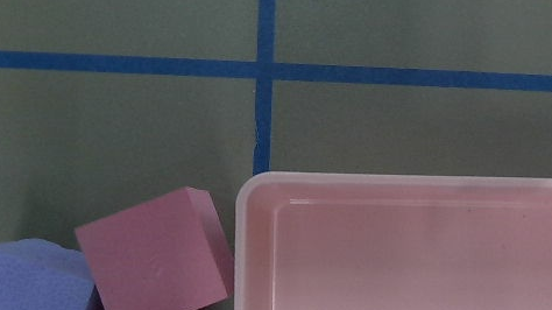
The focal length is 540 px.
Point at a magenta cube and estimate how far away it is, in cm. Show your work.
Location: (160, 259)
Endpoints: (97, 284), (223, 236)
Size in pixels = sqrt((223 - 97)^2 + (284 - 236)^2) = 135 px
Actual size: about 7.1 cm
Depth = focal length * actual size / size in pixels = 540 * 7.1 / 135 = 28.4 cm
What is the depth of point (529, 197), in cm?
31.5
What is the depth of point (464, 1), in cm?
32.9
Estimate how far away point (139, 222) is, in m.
0.27
